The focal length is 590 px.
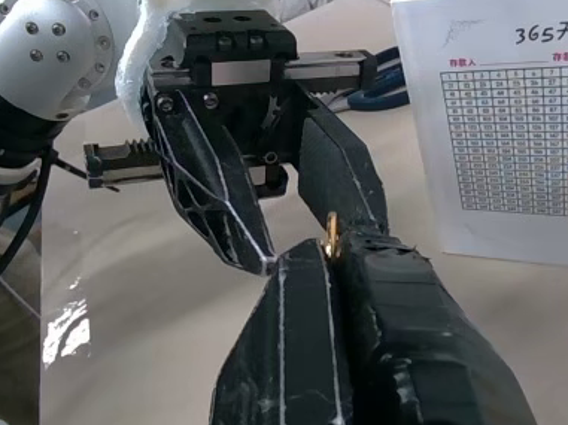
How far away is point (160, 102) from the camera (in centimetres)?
17.6

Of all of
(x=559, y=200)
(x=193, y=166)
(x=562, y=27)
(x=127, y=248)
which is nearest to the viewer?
(x=193, y=166)

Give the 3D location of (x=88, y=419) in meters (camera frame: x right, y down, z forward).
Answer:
(-0.100, 0.106, 0.299)

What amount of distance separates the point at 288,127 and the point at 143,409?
0.176m

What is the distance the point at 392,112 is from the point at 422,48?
0.179 meters

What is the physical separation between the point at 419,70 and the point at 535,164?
0.063 metres

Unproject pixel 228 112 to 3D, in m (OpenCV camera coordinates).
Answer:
(-0.017, -0.031, 0.186)

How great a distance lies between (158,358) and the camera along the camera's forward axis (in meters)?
0.315

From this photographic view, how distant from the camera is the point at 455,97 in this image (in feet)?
0.815

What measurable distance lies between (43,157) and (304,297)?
274mm

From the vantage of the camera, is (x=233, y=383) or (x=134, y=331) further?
(x=134, y=331)

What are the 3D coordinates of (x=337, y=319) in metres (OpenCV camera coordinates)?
(0.006, 0.013, 0.071)

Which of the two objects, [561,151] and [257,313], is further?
[561,151]

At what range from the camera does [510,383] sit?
0.064 metres

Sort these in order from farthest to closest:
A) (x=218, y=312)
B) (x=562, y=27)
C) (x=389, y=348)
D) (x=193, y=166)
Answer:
(x=218, y=312) → (x=562, y=27) → (x=193, y=166) → (x=389, y=348)

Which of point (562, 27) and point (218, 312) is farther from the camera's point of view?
point (218, 312)

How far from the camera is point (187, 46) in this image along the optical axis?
0.173 m

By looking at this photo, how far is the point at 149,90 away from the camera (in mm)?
185

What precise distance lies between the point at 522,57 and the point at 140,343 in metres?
0.239

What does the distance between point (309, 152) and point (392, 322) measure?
0.122 m

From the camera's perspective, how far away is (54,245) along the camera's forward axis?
1.426 feet

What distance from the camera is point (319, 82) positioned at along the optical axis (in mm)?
193

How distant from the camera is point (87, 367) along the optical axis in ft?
1.069
